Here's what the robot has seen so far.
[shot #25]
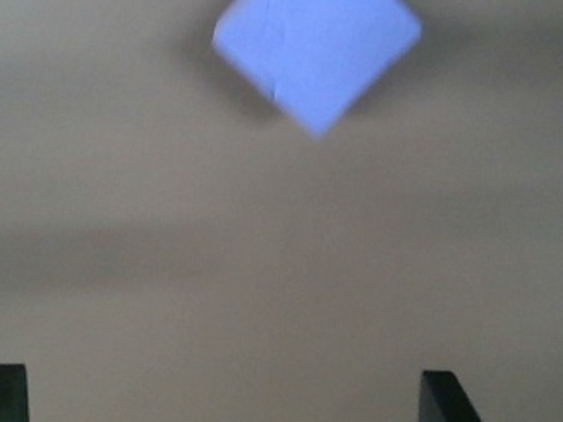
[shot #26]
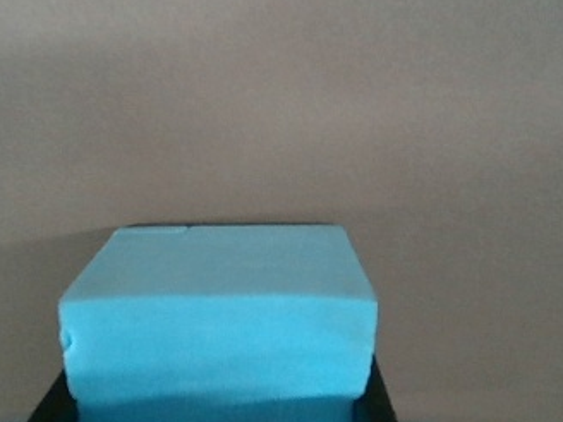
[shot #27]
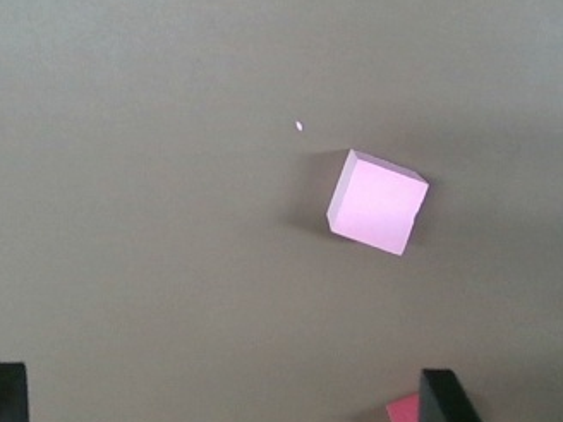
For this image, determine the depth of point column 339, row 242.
Roughly 59.6 centimeters.
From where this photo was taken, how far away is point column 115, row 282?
60.0 centimeters or so.
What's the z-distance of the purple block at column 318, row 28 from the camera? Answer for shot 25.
The camera is 25.1 centimeters from the purple block at column 318, row 28.
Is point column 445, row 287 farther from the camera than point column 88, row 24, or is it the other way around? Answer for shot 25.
Point column 445, row 287 is deeper.
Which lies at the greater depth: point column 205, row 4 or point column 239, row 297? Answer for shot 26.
That's point column 205, row 4.
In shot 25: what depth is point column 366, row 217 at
I'd estimate 34.3 centimeters.
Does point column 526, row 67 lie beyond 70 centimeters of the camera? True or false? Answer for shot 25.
False.
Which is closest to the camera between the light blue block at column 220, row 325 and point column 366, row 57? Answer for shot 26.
the light blue block at column 220, row 325
